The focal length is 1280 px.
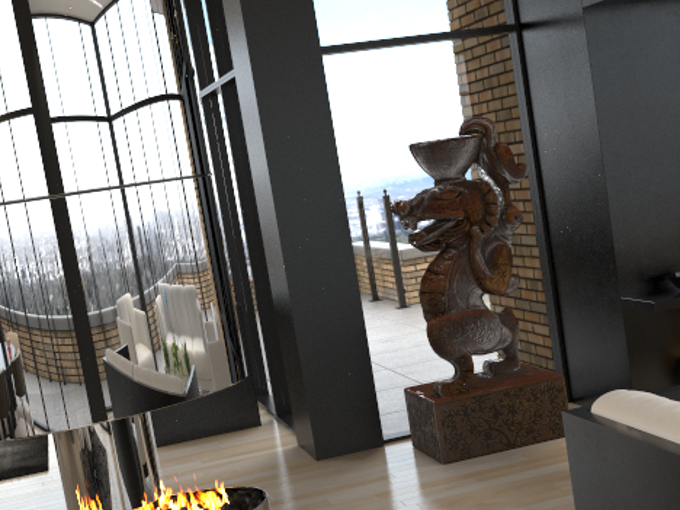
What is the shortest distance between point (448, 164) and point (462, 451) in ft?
4.45

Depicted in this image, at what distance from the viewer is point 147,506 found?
356cm

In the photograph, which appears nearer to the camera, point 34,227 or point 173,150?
point 34,227

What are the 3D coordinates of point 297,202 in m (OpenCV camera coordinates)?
(-0.21, -0.26, 6.44)

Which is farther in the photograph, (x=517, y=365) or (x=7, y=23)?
(x=517, y=365)

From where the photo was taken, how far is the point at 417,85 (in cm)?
668

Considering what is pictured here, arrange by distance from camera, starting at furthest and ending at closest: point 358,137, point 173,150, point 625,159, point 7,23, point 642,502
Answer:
point 358,137 > point 625,159 > point 173,150 > point 7,23 > point 642,502

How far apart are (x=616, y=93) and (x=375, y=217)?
4.63 feet

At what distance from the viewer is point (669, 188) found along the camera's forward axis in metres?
6.09

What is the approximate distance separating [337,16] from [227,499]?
3395 mm

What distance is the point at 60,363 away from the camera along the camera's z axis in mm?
3349

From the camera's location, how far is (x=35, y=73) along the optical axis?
131 inches

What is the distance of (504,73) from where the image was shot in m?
6.79

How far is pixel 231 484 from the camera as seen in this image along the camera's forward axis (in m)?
6.31

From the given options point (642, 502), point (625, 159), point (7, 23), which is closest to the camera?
point (642, 502)

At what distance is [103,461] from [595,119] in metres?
3.30

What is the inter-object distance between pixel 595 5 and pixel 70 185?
130 inches

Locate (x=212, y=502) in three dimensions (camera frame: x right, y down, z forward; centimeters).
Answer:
(-35, 69, 358)

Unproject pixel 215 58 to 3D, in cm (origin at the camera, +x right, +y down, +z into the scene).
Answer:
(-71, -114, 765)

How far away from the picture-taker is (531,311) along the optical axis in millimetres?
6865

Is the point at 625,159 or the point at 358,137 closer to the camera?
the point at 625,159

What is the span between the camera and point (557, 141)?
6.49 metres

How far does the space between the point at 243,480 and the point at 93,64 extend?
11.1 ft
